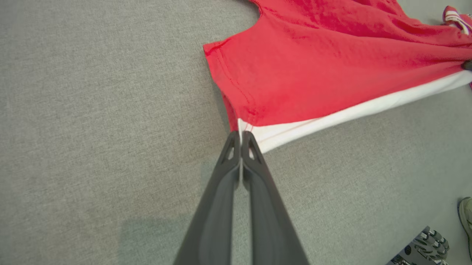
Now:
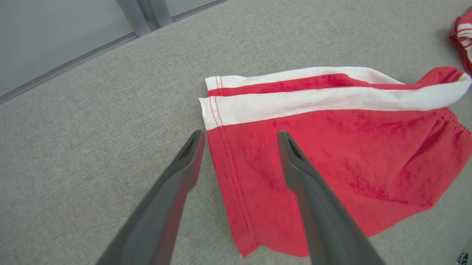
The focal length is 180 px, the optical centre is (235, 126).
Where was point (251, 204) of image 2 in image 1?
[271, 62]
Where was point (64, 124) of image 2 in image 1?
out of view
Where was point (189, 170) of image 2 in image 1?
on the gripper
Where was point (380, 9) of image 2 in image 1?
out of view
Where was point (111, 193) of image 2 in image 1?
[160, 34]
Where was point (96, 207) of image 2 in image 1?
[146, 39]
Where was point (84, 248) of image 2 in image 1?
[129, 64]
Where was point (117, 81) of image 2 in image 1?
out of view
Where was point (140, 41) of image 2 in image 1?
out of view
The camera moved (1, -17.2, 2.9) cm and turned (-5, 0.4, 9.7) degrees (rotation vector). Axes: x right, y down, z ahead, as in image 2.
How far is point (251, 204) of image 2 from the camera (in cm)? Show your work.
Match in image 1: (271, 62)
Lens distortion: small
Without the rotation = (271, 62) rotated by (5, -0.4, -9.7) degrees = (258, 39)
Shift in y = 39 - 204 = -165 px
Pixels from centre = 39 - 126 = -87 px
Depth = (focal length · move down - pixels from centre · move ahead) / shift = (180 · (-17.2) - (-87) · 2.9) / (-165) = (-3096 - (-252.3)) / (-165) = -2843.7 / (-165) = 17.2 cm
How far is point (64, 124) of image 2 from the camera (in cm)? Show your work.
Match in image 1: out of view, so can't triangulate
Estimated depth ≈ 17.6 cm
